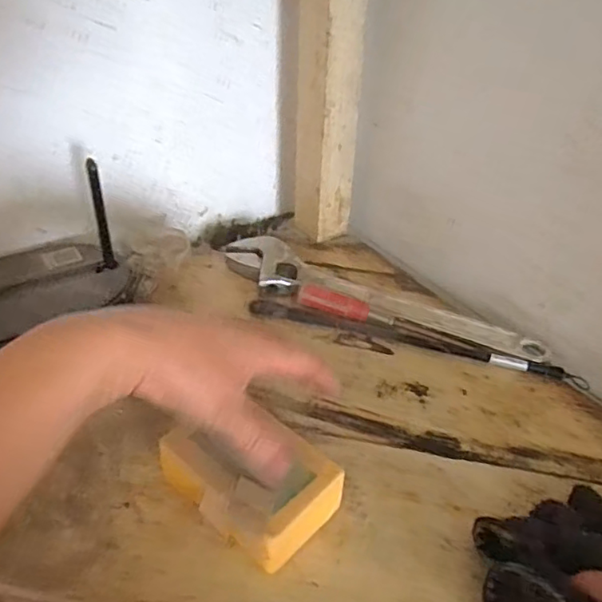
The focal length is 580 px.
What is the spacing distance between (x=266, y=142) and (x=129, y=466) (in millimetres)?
347

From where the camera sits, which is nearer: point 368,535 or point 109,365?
point 109,365

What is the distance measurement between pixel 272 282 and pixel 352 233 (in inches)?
5.10

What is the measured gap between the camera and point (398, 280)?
54.9 cm

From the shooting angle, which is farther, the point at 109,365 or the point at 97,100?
the point at 97,100

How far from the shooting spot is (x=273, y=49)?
53.2 cm

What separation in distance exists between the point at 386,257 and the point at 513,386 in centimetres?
19.4

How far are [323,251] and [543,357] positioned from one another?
0.224m

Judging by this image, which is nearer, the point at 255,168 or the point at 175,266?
the point at 175,266

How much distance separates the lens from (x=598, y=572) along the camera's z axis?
296 mm

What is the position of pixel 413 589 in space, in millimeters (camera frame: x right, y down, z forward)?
(61, 156, 316)

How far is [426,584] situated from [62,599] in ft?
0.628

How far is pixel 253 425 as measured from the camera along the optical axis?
1.004 ft

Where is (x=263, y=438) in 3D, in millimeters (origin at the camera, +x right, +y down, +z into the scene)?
(-19, 72, 306)

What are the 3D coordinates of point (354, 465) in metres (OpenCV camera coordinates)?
(0.034, 0.105, 0.373)

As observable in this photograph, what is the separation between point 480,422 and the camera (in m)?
0.412

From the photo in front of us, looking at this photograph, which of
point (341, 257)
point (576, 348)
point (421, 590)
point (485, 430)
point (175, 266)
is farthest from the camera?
point (341, 257)

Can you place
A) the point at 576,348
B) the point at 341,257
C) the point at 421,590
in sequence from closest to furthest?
the point at 421,590 → the point at 576,348 → the point at 341,257

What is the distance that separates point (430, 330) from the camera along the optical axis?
18.78 inches

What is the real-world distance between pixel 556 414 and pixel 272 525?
22.8cm

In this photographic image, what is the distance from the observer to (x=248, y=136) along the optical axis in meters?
0.569

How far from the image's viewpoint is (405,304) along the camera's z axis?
50.1 cm

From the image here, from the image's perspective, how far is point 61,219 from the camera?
505mm
